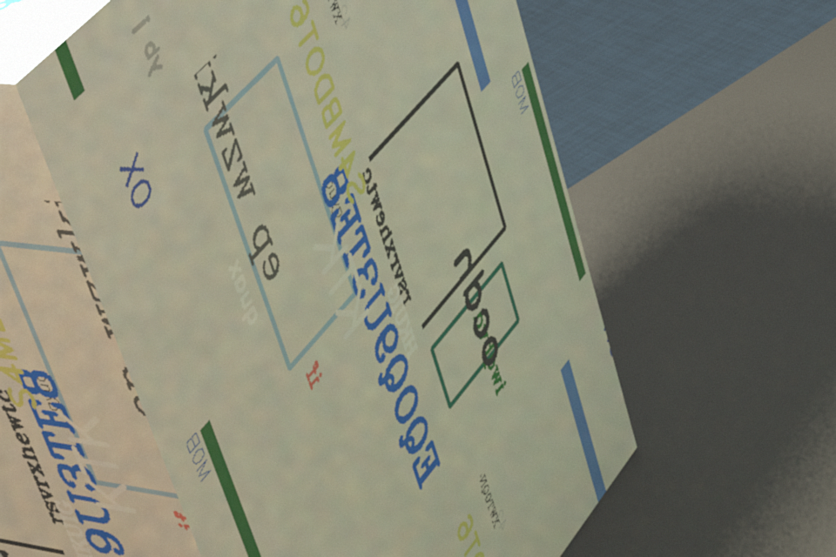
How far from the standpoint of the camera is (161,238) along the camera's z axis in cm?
52.5

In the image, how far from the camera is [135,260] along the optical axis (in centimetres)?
51.9

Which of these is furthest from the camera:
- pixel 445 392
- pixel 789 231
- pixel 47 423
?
pixel 789 231

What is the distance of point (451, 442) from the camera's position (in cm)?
62.4

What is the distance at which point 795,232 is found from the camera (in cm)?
77.3

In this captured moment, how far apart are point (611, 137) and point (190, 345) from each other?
1.636 m

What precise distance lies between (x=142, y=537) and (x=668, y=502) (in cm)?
18.0

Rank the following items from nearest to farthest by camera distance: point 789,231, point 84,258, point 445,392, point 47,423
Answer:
point 84,258 → point 47,423 → point 445,392 → point 789,231

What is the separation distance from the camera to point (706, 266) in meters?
0.770

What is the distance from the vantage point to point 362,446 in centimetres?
59.2

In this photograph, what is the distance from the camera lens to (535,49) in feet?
7.604

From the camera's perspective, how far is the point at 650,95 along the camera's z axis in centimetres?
219.4

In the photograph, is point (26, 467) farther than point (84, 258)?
Yes

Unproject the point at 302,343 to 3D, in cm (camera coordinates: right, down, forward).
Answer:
(-2.5, 1.4, 56.9)

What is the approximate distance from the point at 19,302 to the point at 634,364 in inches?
10.14

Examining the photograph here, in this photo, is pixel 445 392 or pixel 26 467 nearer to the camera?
pixel 26 467

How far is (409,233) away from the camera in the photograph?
0.601 metres

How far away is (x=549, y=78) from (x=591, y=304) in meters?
1.601

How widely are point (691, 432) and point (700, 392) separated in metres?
0.018

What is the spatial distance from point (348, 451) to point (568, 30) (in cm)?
177.0

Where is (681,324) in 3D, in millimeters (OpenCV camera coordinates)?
(76, 13, 749)

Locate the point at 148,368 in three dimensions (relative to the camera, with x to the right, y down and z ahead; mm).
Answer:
(-55, 18, 525)
